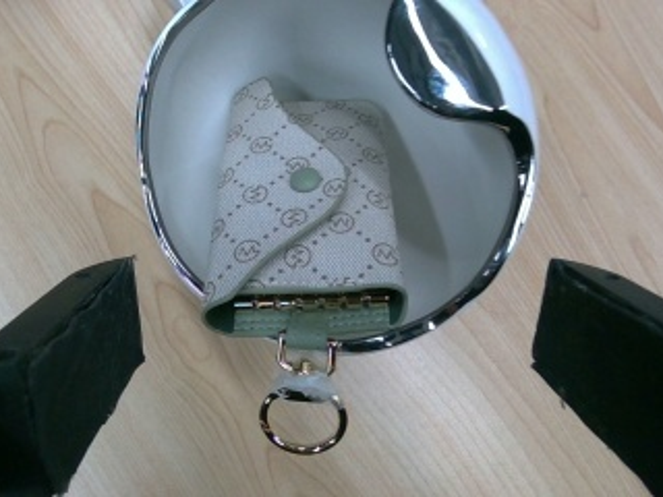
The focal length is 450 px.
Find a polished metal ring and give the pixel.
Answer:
(303, 421)

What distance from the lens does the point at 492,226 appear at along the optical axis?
14.1 cm

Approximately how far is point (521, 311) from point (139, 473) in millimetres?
209

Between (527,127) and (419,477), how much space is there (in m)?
0.181

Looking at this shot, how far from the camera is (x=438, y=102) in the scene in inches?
4.70

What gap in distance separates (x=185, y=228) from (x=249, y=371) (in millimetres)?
91

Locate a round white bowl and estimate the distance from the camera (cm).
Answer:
(170, 133), 16.3 cm

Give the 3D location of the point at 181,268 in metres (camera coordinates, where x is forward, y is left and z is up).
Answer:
(0.152, 0.052, -0.007)

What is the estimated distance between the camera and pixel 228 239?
0.464 ft

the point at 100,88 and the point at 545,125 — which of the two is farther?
the point at 545,125

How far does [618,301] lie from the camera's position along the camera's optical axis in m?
0.075

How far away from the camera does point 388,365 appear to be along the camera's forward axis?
231mm

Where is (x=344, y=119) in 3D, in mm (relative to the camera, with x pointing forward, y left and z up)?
(187, -5, 54)

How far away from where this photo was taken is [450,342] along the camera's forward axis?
0.237 m

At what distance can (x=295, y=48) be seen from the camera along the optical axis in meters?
0.194

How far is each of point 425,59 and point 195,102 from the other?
3.72 inches

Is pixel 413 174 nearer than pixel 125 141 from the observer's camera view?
Yes

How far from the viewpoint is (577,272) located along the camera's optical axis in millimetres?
84

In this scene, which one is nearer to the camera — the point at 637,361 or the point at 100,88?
the point at 637,361
